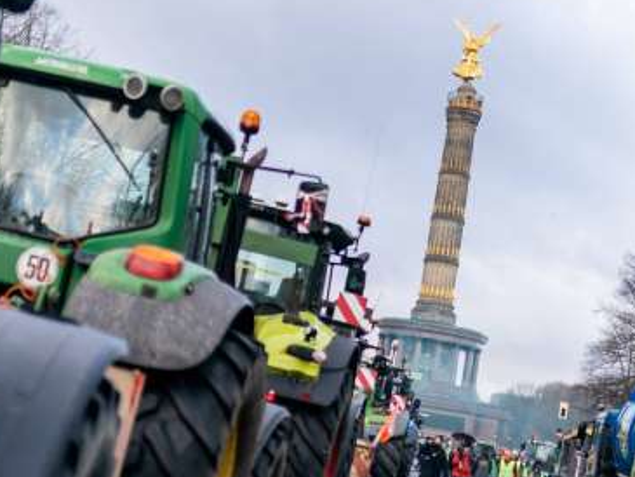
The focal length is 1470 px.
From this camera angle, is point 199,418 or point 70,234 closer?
point 199,418

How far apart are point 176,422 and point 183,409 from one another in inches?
1.9

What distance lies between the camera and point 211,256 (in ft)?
24.9

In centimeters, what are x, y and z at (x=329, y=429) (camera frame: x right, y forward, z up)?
(9, 1109, -144)

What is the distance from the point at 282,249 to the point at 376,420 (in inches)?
518

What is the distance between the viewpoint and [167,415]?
5040 mm

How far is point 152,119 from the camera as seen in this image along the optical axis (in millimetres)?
6418

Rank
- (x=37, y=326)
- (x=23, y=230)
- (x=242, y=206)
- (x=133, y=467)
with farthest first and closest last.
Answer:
(x=242, y=206)
(x=23, y=230)
(x=133, y=467)
(x=37, y=326)

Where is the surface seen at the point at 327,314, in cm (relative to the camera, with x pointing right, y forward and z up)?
(10, 1451, -75)

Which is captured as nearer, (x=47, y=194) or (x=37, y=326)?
(x=37, y=326)

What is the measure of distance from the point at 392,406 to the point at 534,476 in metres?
14.6

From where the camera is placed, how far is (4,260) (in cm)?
598

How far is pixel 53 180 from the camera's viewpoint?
6.18 meters

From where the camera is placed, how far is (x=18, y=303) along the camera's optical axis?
5718 mm

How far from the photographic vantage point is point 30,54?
252 inches

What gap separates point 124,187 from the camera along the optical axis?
628 cm

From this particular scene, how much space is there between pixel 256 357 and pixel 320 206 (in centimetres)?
713

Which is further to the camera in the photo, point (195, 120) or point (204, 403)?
point (195, 120)

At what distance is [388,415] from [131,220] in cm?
2145

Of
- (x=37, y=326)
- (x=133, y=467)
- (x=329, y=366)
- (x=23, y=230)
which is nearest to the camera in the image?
(x=37, y=326)

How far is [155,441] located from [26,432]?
1.93 meters

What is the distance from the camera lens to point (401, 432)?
28.5 metres

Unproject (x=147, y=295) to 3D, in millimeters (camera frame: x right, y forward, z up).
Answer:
(-596, 5131, -198)
